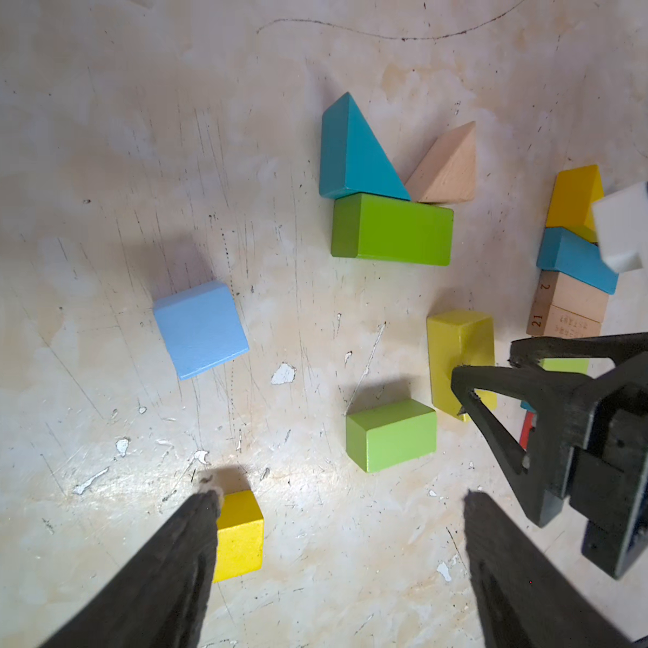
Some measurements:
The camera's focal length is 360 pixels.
1. is the gripper right of the yellow rectangular wooden block located at (x=241, y=522)
(Y/N)
Y
2. gripper to the light green block located at (x=382, y=228) move?? left right up down fwd back
Answer in cm. Number only. Count right and down and forward as positive.
(2.4, -4.1, 11.6)
